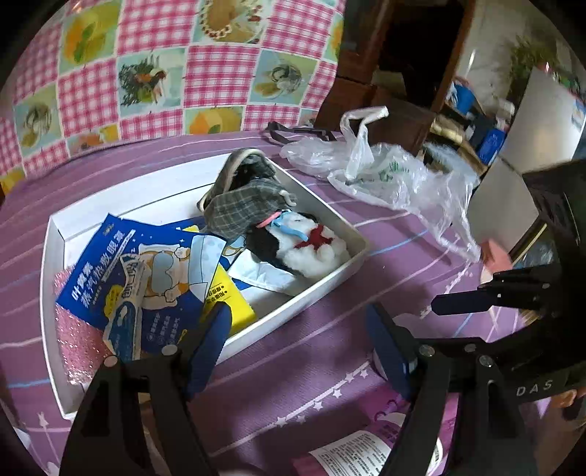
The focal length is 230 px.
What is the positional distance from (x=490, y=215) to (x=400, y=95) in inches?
44.45

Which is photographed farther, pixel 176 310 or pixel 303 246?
pixel 303 246

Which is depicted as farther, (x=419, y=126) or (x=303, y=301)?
(x=419, y=126)

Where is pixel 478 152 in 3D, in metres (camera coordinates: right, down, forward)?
(1.139, -0.586, 0.982)

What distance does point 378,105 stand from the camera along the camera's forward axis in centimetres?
49.2

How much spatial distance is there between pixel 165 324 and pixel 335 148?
11.24 inches

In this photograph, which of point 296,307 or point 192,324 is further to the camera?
point 296,307

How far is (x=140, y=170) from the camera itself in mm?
257

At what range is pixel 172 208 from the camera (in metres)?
0.216

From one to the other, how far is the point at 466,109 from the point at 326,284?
58.08 inches

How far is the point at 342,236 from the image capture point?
20.6 centimetres

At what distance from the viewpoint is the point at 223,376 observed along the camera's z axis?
0.415ft

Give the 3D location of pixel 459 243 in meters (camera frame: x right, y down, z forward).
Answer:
(0.265, -0.004, 0.302)

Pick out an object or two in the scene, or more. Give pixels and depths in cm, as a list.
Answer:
- grey plaid cloth pouch (245, 205): 13.3 cm
- black-and-white plush toy (307, 249): 17.0 cm

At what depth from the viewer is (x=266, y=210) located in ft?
0.473

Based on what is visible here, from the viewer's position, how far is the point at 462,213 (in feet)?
0.671

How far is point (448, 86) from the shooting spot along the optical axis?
1.064ft
